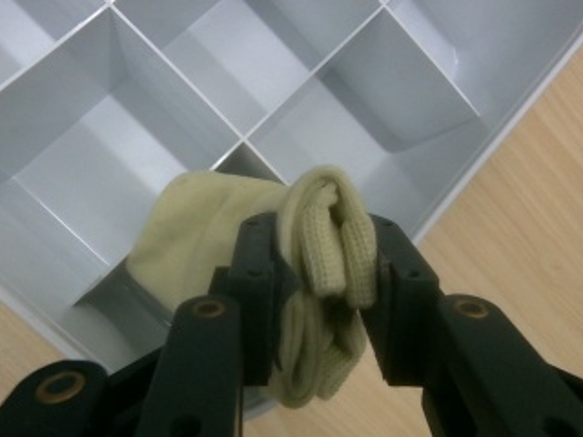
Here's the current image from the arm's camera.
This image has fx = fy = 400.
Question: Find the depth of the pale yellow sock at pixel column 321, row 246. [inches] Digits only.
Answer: 3.4

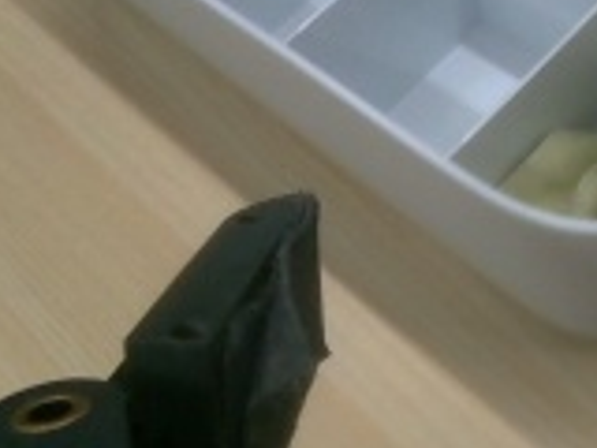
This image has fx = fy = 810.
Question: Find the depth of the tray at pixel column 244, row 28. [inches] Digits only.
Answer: 7.9

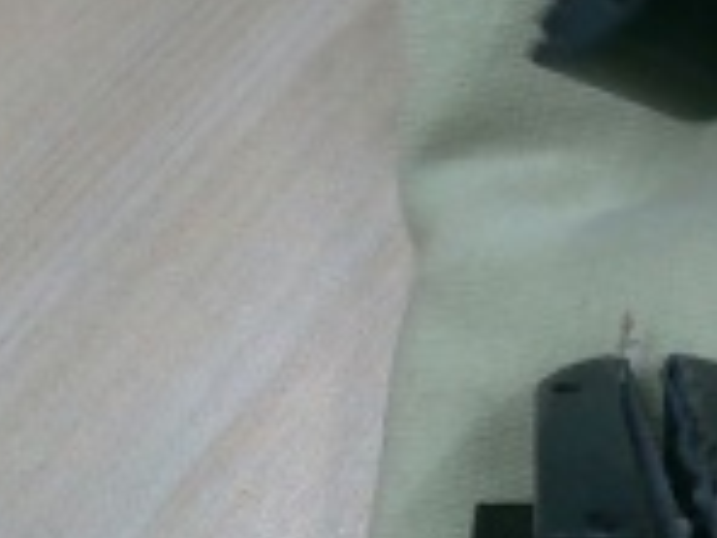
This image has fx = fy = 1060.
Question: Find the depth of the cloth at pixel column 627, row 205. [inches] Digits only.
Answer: 4.3

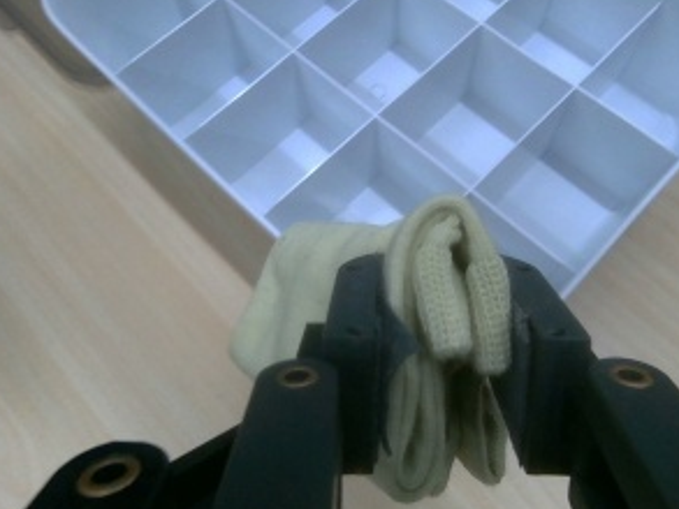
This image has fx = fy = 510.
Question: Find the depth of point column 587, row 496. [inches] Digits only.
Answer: 2.5

